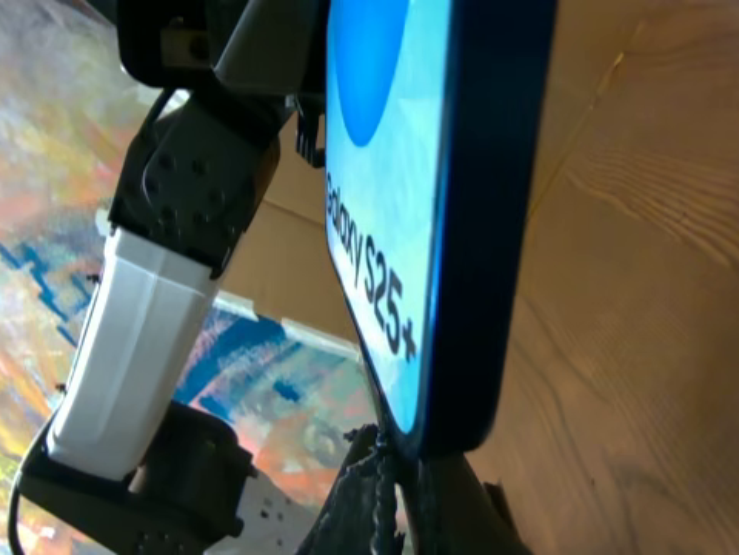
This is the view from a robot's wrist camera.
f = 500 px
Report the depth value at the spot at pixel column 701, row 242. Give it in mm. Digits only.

487

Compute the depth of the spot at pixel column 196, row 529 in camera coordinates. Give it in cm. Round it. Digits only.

34

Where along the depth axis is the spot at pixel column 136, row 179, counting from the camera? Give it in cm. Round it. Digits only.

23

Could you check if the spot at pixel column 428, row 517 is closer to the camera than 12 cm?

Yes.

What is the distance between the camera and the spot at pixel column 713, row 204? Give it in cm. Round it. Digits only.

49

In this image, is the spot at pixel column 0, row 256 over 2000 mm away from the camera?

No.

